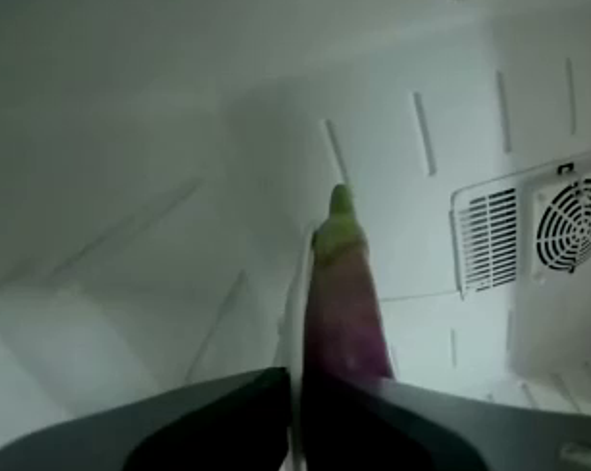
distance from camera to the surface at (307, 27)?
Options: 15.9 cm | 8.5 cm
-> 15.9 cm
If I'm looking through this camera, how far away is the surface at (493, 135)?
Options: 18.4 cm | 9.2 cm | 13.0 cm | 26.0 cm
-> 18.4 cm
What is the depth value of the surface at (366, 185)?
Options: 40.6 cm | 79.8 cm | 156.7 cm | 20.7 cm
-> 20.7 cm
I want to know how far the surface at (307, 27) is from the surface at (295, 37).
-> 0.9 cm.
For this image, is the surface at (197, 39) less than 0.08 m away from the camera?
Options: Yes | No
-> No
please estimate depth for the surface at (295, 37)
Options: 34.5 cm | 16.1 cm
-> 16.1 cm
